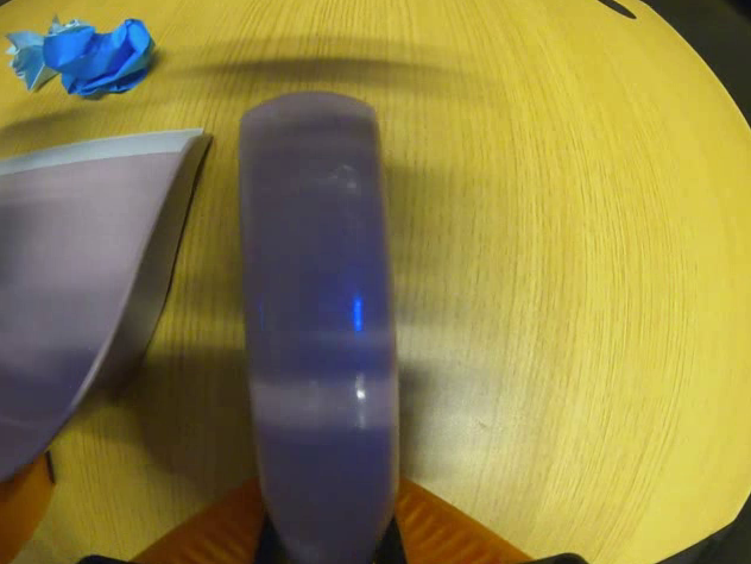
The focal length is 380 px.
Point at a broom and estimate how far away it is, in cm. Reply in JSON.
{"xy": [319, 321], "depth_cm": 8.4}
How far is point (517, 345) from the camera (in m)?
0.13
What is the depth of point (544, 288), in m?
0.13
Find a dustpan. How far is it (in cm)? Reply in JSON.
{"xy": [16, 296], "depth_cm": 14.2}
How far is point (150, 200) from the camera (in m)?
0.14
